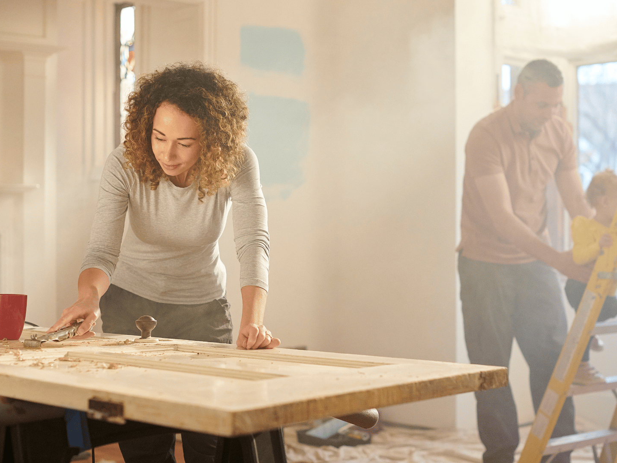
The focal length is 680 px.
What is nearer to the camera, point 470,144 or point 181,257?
point 181,257

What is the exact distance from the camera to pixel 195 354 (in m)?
1.24

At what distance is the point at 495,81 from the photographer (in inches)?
128

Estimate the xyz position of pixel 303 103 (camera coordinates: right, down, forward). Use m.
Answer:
(-0.03, -0.73, 3.91)

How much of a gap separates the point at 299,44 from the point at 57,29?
1.56 meters

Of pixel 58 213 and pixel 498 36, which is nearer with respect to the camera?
pixel 498 36

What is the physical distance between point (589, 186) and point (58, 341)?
2.43 metres

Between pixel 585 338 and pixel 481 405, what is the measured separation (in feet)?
2.78

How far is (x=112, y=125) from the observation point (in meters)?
4.61

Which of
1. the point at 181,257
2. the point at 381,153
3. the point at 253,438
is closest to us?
the point at 253,438

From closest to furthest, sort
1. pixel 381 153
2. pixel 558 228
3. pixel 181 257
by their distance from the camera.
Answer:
pixel 181 257
pixel 558 228
pixel 381 153

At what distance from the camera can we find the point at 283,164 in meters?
3.83

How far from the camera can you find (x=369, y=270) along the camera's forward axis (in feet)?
12.5

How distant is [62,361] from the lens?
1.12m

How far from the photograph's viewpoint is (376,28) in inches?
148

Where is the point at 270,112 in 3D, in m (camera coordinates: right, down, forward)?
(-0.21, -0.66, 3.78)

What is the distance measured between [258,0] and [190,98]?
7.90 feet

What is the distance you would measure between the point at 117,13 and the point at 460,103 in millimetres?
2546

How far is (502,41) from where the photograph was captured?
3257mm

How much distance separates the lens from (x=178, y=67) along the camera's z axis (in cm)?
172

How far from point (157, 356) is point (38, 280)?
10.9 ft

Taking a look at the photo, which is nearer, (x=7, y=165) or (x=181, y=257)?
(x=181, y=257)

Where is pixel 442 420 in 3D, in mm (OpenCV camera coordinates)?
(669, 941, 3391)
